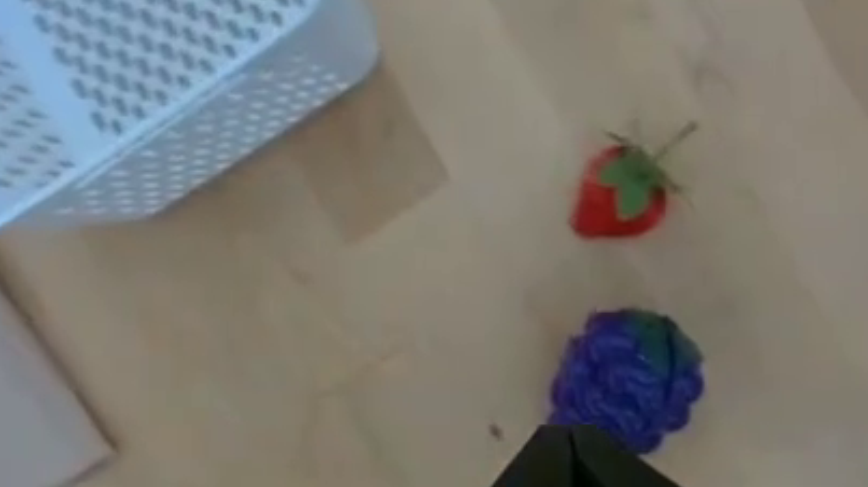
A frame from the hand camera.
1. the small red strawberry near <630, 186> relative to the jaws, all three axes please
36 millimeters to the right, then 18 millimeters up, then 156 millimeters forward
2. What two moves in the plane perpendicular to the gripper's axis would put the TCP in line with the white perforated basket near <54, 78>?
184 millimeters to the left, then 55 millimeters up
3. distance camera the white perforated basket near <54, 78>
around 269 millimeters
